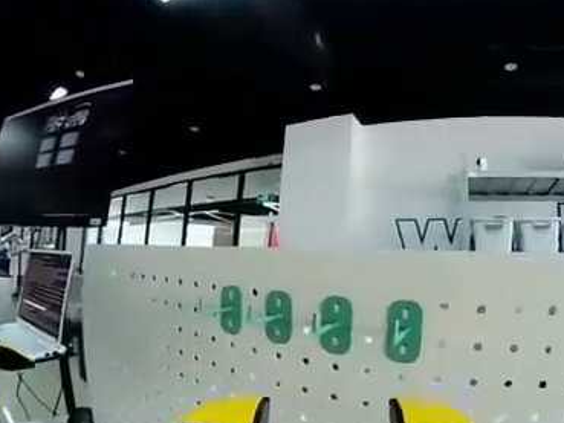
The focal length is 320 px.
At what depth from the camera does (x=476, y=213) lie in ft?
7.64

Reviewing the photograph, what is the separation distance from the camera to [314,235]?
2820mm

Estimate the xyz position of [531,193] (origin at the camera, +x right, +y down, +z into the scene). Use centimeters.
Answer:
(192.3, -20.1, 198.8)

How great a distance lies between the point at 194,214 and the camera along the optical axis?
4729mm

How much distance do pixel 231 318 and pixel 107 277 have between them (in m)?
0.26

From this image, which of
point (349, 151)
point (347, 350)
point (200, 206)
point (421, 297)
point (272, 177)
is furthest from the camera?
point (200, 206)

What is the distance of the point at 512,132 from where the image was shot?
7.319 feet

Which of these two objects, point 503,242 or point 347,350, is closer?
point 347,350

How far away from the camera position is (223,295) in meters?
0.29

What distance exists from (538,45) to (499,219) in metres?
1.41

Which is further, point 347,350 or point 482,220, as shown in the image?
point 482,220

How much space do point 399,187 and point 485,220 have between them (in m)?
1.02

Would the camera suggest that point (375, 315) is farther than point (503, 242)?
No

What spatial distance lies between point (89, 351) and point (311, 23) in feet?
7.84

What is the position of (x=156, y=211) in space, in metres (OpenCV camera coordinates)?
(-2.122, -0.038, 5.201)

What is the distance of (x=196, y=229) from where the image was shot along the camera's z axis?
466.5 centimetres

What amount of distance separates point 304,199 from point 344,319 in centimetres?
274.0

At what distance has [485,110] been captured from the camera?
7.976 ft

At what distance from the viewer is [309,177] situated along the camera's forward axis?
9.775 ft

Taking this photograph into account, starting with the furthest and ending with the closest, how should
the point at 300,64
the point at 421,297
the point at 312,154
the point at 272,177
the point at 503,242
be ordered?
1. the point at 272,177
2. the point at 312,154
3. the point at 300,64
4. the point at 503,242
5. the point at 421,297

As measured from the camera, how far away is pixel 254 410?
0.08 m

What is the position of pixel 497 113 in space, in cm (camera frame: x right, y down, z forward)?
(191.4, -96.0, 238.8)

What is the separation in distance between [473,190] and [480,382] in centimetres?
236.3
